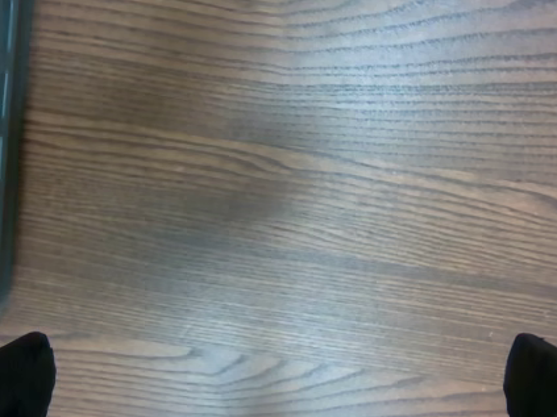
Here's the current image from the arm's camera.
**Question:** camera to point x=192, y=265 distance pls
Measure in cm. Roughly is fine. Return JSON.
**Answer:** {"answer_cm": 31}

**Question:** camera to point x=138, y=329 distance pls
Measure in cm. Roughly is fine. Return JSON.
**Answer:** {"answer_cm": 32}

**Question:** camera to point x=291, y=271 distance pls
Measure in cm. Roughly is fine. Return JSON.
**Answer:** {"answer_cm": 31}

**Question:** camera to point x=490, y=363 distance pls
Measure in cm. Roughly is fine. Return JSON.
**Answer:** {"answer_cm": 34}

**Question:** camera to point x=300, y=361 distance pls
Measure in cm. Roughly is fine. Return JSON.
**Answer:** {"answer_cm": 33}

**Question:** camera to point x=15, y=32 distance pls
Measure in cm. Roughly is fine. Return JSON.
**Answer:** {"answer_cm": 24}

